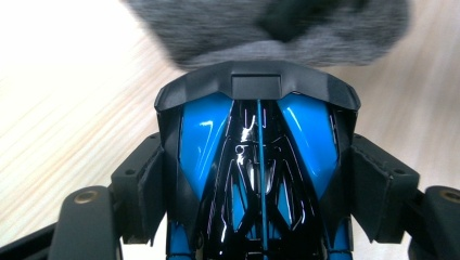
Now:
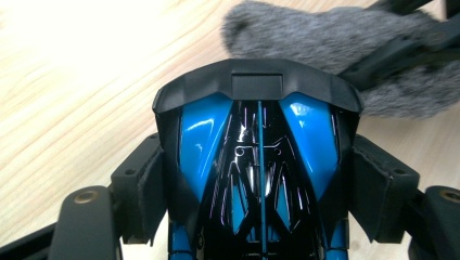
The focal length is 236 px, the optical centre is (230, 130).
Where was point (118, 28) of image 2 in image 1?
[49, 41]
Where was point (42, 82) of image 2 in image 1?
out of view
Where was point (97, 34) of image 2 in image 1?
[25, 49]
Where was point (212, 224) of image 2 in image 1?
moved
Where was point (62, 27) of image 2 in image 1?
out of view
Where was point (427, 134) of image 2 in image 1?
[384, 114]
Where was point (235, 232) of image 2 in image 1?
moved
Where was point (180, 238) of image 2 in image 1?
on the gripper
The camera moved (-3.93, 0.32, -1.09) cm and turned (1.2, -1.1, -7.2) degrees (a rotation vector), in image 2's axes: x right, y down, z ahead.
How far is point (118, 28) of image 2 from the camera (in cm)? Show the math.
In image 1: (49, 41)
Lens distortion: small
Without the rotation = (49, 41) rotated by (-1.2, 1.1, 7.2) degrees = (69, 27)
Shift in x = 69 - 118 = -49 px
Pixels from centre = 69 - 230 = -161 px
Depth = (focal length * move right - pixels from centre * move ahead) / shift = (236 * (-3.93) - (-161) * (-1.09)) / (-49) = (-927.48 - 175.49) / (-49) = -1102.97 / (-49) = 22.5 cm
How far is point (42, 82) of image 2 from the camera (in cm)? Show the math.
In image 1: out of view, so can't triangulate
Depth by eye ≈ 19.1 cm
